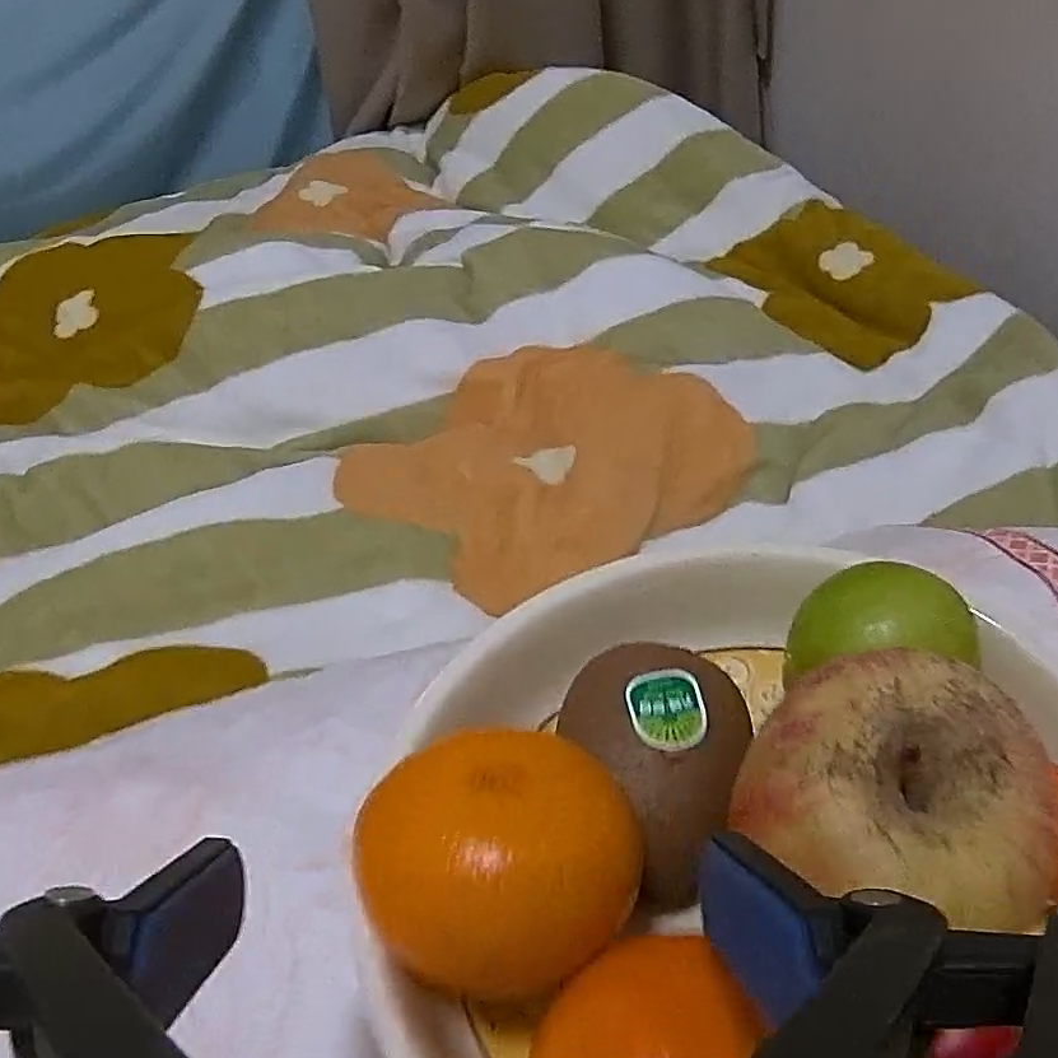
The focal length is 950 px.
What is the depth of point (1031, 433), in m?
0.557
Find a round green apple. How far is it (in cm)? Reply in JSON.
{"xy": [865, 607], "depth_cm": 22.1}
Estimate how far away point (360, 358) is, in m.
0.699
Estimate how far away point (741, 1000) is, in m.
0.159
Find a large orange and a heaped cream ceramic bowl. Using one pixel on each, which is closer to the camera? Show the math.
Large orange: pixel (497, 848), depth ≈ 17.5 cm
Heaped cream ceramic bowl: pixel (723, 601), depth ≈ 26.8 cm
Depths: 17.5 < 26.8
Answer: large orange
